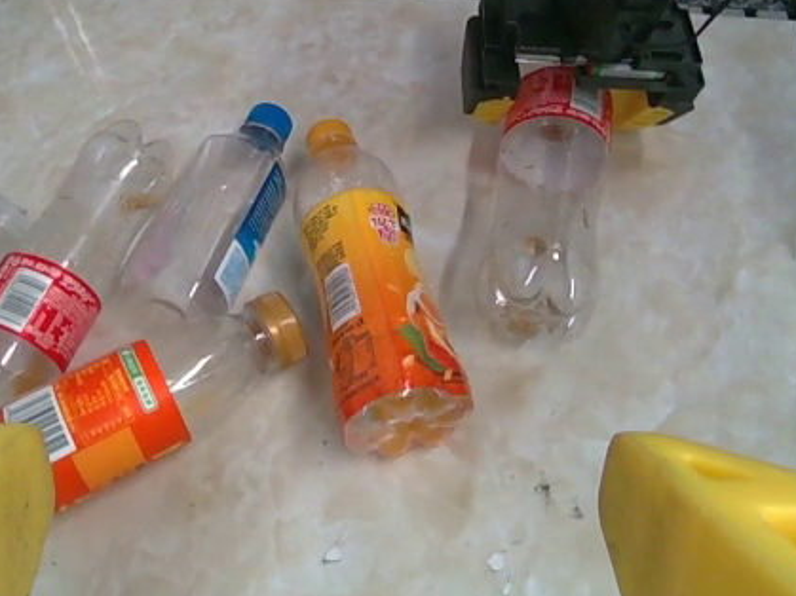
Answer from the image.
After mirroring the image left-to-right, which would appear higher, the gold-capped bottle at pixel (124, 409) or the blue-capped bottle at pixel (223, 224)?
the blue-capped bottle

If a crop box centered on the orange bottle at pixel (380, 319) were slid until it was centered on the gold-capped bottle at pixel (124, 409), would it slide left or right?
left

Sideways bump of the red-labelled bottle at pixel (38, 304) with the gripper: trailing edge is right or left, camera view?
right

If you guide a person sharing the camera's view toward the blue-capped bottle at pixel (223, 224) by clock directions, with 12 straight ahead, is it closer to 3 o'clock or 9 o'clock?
9 o'clock

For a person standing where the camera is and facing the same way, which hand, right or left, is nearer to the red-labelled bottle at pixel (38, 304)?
left

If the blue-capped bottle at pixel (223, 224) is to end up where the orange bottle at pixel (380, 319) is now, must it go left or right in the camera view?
right

